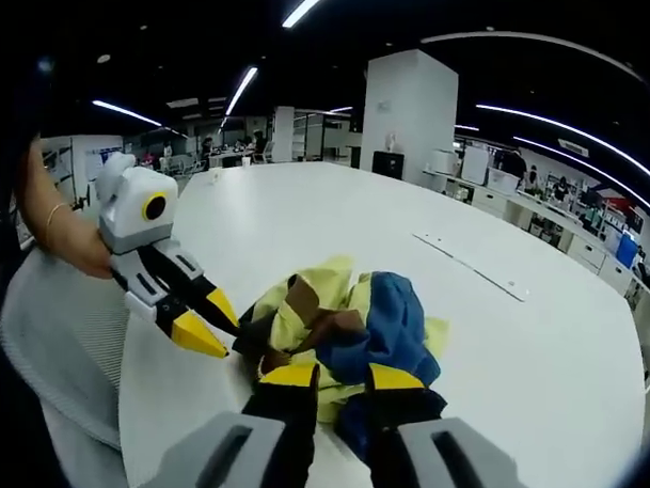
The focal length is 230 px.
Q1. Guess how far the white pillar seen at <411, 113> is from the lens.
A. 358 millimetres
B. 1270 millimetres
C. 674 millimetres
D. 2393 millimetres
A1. D

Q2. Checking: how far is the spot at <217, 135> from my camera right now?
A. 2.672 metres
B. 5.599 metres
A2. B

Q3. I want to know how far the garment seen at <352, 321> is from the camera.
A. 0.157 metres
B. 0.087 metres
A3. A

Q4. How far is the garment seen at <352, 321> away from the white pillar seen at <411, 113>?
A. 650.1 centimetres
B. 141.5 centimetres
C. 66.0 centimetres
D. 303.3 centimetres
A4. D

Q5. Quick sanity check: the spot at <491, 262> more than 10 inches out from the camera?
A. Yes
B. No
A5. A

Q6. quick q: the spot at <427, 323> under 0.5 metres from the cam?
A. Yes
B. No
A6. A

